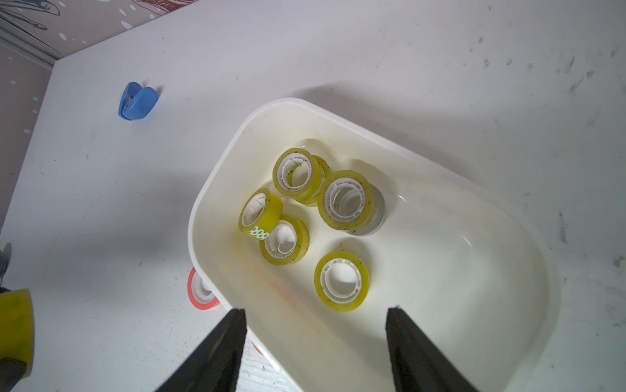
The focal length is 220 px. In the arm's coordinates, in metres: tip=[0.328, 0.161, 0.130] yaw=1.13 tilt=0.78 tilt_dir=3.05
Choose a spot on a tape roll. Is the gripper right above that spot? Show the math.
Tape roll: pixel (342, 274)
Spot straight below the gripper: (353, 288)
Offset right in the picture ~ -0.012 m
Offset up in the picture ~ 0.010 m
Picture right, in the arm's axes = (cos(yaw), sin(yaw)) = (cos(1.13), sin(1.13)) = (0.427, 0.904)
Picture up, in the arm's axes = (-sin(yaw), cos(yaw)) = (-0.904, 0.427)
Move = offset right * picture right + offset up * picture up = -0.012 * (0.427, 0.904) + 0.010 * (-0.904, 0.427) = (-0.014, -0.007) m
Target = tip + move = (0.328, 0.161) + (-0.014, -0.007) = (0.314, 0.154) m
Distance to move = sqrt((-0.014)**2 + (-0.007)**2) = 0.016 m
Lined up (within 0.02 m)? 0.016 < 0.02, so yes
